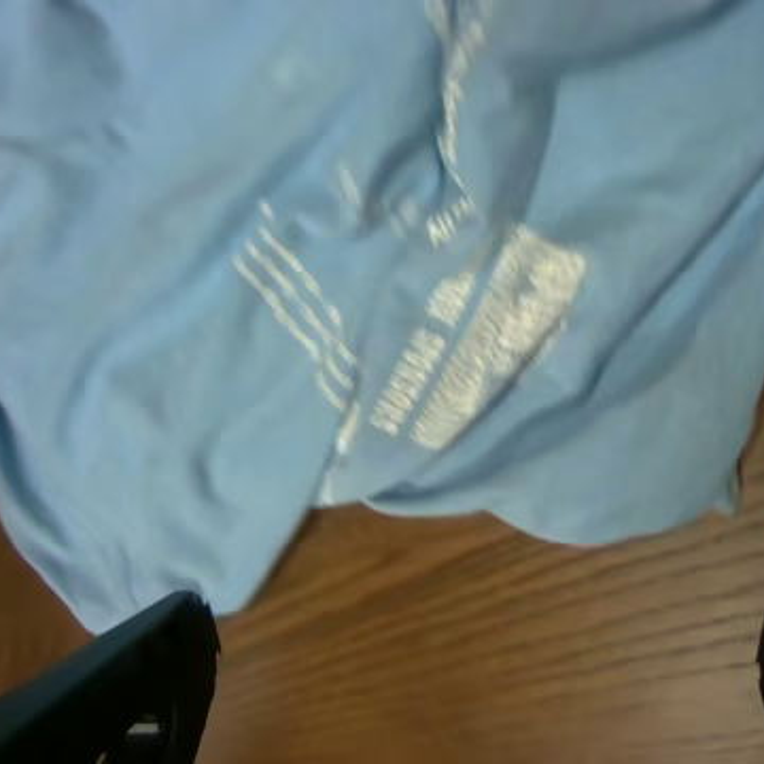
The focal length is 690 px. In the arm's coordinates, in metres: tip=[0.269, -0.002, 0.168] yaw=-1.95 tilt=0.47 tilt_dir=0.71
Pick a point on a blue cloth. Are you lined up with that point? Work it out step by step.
Blue cloth: at (349, 251)
Going straight down, the gripper lands at: (676, 396)
Gap right in the image ≈ -0.132 m
Gap up in the image ≈ 0.045 m
Image right, in the arm's axes = (cos(yaw), sin(yaw)) = (cos(-1.95), sin(-1.95)) = (-0.370, -0.929)
Image up, in the arm's axes = (-sin(yaw), cos(yaw)) = (0.929, -0.370)
Move = gap right * image right + gap up * image up = -0.132 * (-0.370, -0.929) + 0.045 * (0.929, -0.370) = (0.091, 0.106) m
Target = tip + move = (0.269, -0.002) + (0.091, 0.106) = (0.360, 0.104) m
Distance to move = sqrt(0.091^2 + 0.106^2) = 0.140 m
Lined up (within 0.02 m)? 0.140 >= 0.02, so no
